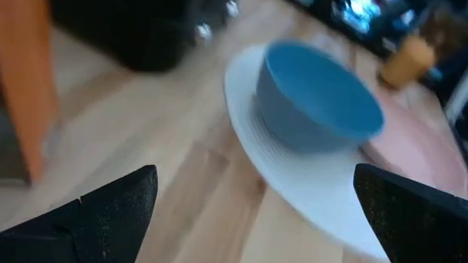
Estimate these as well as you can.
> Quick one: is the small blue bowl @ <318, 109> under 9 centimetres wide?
No
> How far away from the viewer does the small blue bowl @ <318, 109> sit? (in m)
0.35
